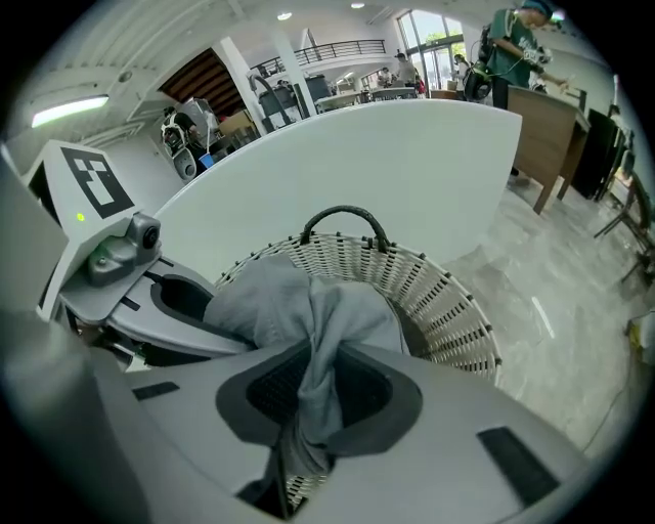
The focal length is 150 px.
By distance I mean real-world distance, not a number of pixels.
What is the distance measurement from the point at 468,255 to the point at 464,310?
1.985ft

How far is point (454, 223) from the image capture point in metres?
0.438

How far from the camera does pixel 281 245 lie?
0.911ft

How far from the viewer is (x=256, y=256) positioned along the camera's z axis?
0.268 meters

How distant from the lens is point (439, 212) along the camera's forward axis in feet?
1.342

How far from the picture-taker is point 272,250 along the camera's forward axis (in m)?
0.277

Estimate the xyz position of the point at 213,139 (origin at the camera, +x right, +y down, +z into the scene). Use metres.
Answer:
(-2.031, -2.256, 1.956)

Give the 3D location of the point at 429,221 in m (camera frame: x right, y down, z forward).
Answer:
(0.331, -0.137, 0.431)

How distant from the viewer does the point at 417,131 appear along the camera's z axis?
0.273m

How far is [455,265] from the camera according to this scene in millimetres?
534

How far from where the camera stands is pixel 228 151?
2.074 m

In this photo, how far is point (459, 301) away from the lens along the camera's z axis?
154 mm

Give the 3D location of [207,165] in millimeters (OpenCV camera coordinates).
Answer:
(-662, -554, 647)
